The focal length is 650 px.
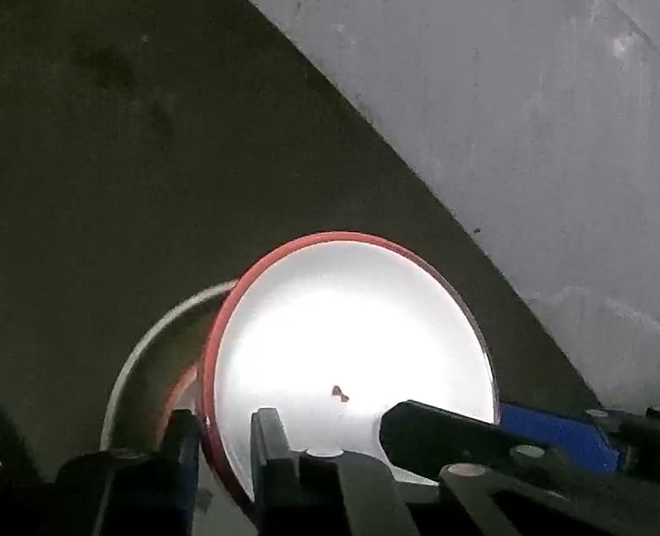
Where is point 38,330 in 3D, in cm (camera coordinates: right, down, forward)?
(-10.6, 2.3, 22.3)

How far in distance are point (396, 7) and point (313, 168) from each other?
0.09 metres

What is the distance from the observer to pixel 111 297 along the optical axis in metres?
0.24

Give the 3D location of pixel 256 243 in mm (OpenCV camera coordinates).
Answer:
(-32, -11, 284)

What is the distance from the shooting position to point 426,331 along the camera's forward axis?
0.19m

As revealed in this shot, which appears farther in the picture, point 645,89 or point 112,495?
point 645,89

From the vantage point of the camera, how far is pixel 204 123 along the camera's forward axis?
12.07 inches

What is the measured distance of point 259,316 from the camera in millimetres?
168

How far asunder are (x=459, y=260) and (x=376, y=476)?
24.1 centimetres

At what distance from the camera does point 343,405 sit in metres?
0.18

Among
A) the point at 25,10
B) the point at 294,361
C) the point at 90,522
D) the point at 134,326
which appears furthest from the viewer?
the point at 25,10

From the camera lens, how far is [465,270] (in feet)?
1.08

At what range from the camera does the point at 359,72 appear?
0.35 metres

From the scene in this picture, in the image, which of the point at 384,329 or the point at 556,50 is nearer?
the point at 384,329

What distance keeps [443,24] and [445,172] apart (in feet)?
0.26

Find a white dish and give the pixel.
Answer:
(144,376)

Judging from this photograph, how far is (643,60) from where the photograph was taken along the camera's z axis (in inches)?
9.63

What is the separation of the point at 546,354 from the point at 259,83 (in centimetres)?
20.5
